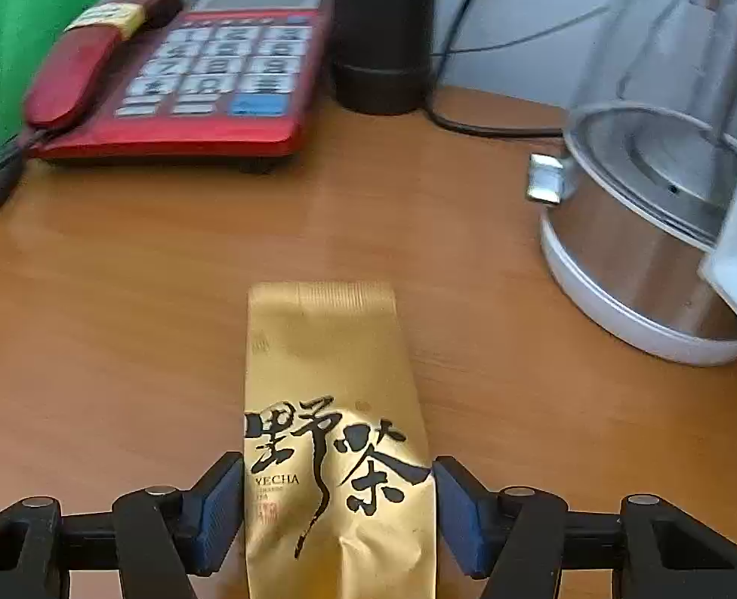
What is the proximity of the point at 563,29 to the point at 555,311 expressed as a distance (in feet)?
0.85

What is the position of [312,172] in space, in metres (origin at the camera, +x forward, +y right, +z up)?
(0.310, -0.031, 0.071)

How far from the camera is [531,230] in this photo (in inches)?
11.07

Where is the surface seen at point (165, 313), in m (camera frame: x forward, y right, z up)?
(0.228, -0.086, -0.006)

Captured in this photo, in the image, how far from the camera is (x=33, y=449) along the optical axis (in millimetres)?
176

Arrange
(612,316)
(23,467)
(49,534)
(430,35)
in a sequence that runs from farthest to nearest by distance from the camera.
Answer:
1. (430,35)
2. (612,316)
3. (23,467)
4. (49,534)

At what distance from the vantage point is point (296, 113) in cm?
28.5

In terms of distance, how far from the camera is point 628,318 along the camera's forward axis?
0.22 meters

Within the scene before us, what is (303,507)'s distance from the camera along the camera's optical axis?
12.5 cm

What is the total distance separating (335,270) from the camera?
252 mm

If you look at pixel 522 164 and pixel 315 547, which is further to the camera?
pixel 522 164

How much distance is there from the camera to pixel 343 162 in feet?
1.05

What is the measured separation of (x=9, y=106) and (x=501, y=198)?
0.46m

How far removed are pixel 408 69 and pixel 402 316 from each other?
0.646ft

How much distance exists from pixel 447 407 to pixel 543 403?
3.8 cm

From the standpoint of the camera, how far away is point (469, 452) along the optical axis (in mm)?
189

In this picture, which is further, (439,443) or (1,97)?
(1,97)

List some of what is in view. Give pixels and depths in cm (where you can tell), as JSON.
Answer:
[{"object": "gold tea packet", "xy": [337, 442]}, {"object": "red telephone", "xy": [192, 79], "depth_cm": 30.1}, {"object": "glass kettle", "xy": [714, 125]}]
